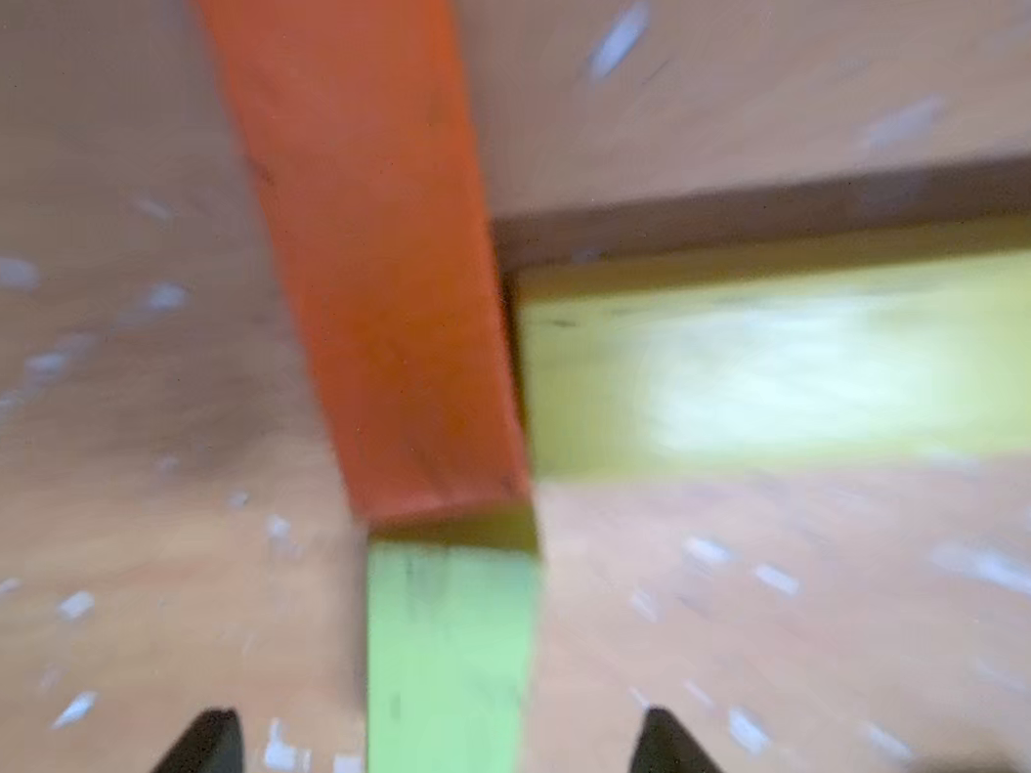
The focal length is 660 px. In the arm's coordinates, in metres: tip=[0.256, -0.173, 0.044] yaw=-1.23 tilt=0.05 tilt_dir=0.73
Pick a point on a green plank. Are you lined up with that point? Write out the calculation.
Green plank: pixel (447, 671)
Going straight down, the gripper lands at: (425, 627)
Gap right in the picture ≈ 0.004 m
Gap up in the picture ≈ -0.010 m
Picture right, in the arm's axes = (cos(yaw), sin(yaw)) = (cos(-1.23), sin(-1.23)) = (0.334, -0.942)
Picture up, in the arm's axes = (-sin(yaw), cos(yaw)) = (0.942, 0.334)
Move = gap right × picture right + gap up × picture up = 0.004 × (0.334, -0.942) + (-0.010) × (0.942, 0.334) = (-0.008, -0.007) m
Target = tip + move = (0.256, -0.173) + (-0.008, -0.007) = (0.248, -0.180) m
Length of the move = √((-0.008)² + (-0.007)²) = 0.011 m
Lined up (within 0.02 m)? 0.011 < 0.02, so yes
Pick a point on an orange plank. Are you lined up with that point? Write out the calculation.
Orange plank: pixel (324, 134)
Going straight down, the gripper lands at: (425, 627)
Gap right in the picture ≈ -0.012 m
Gap up in the picture ≈ 0.077 m
Picture right, in the arm's axes = (cos(yaw), sin(yaw)) = (cos(-1.23), sin(-1.23)) = (0.334, -0.942)
Picture up, in the arm's axes = (-sin(yaw), cos(yaw)) = (0.942, 0.334)
Move = gap right × picture right + gap up × picture up = -0.012 × (0.334, -0.942) + 0.077 × (0.942, 0.334) = (0.069, 0.037) m
Target = tip + move = (0.256, -0.173) + (0.069, 0.037) = (0.325, -0.136) m
Length of the move = √(0.069² + 0.037²) = 0.078 m
Lined up (within 0.02 m)? 0.078 ≥ 0.02, so no
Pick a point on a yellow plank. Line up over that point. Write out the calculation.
Yellow plank: pixel (884, 359)
Going straight down, the gripper lands at: (425, 627)
Gap right in the picture ≈ 0.068 m
Gap up in the picture ≈ 0.047 m
Picture right, in the arm's axes = (cos(yaw), sin(yaw)) = (cos(-1.23), sin(-1.23)) = (0.334, -0.942)
Picture up, in the arm's axes = (-sin(yaw), cos(yaw)) = (0.942, 0.334)
Move = gap right × picture right + gap up × picture up = 0.068 × (0.334, -0.942) + 0.047 × (0.942, 0.334) = (0.067, -0.048) m
Target = tip + move = (0.256, -0.173) + (0.067, -0.048) = (0.323, -0.221) m
Length of the move = √(0.067² + (-0.048)²) = 0.082 m
Lined up before the move (within 0.02 m)? 0.082 ≥ 0.02, so no
